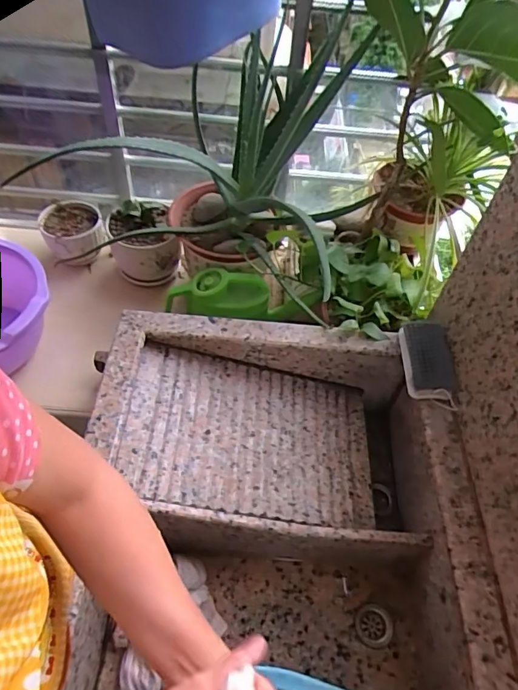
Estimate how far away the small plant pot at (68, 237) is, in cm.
115.9
